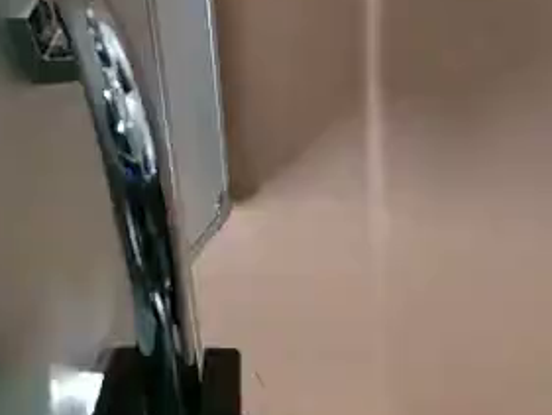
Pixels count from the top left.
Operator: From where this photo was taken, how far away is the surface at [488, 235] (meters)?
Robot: In camera coordinates, the surface at [488, 235] has a depth of 0.353 meters.
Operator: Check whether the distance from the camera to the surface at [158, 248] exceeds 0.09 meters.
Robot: yes
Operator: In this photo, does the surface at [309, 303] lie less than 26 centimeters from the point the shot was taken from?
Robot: no
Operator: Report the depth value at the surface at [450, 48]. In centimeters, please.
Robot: Measured from the camera, the surface at [450, 48] is 31.2 centimeters away.
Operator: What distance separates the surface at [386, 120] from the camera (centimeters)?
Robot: The range from the camera to the surface at [386, 120] is 34.2 centimeters.
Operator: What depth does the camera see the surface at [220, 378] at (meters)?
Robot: The surface at [220, 378] appears at a camera distance of 0.138 meters.
